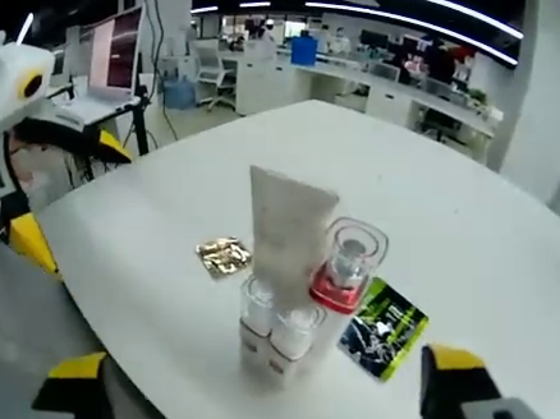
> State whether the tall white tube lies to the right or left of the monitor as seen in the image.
Right
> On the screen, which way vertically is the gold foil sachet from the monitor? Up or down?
Down
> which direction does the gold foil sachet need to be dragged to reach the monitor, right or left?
Left
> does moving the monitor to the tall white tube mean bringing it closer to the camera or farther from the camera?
Closer
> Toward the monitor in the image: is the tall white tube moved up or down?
Up
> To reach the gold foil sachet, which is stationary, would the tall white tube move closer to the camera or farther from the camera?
Farther
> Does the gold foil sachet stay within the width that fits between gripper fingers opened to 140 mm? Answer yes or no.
Yes
